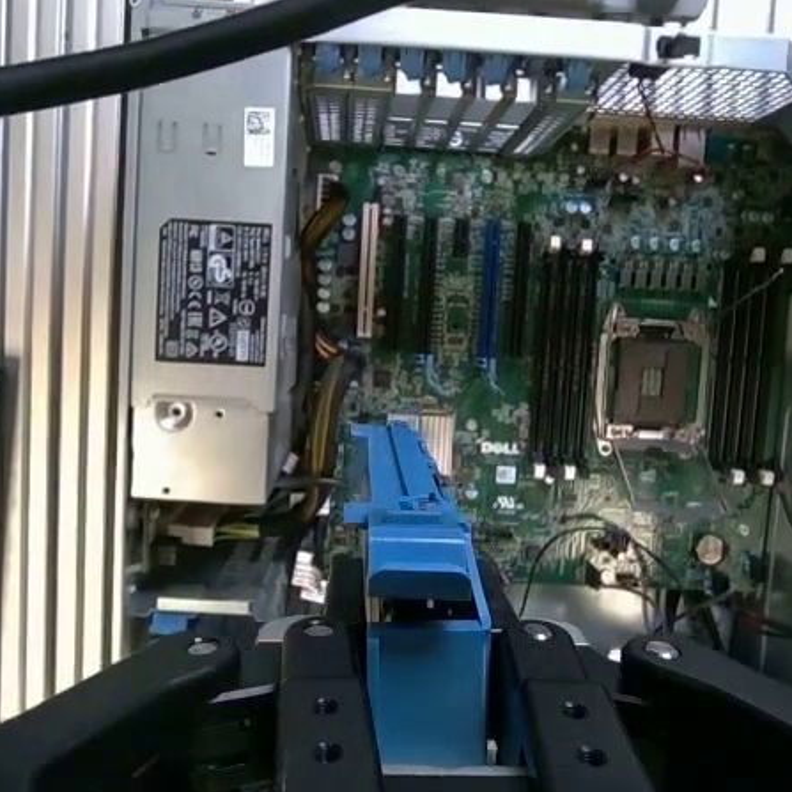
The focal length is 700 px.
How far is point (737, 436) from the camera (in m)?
0.477
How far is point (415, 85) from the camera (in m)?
0.349
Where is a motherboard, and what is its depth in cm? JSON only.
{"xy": [573, 310], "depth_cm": 46.7}
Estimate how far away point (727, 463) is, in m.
0.474
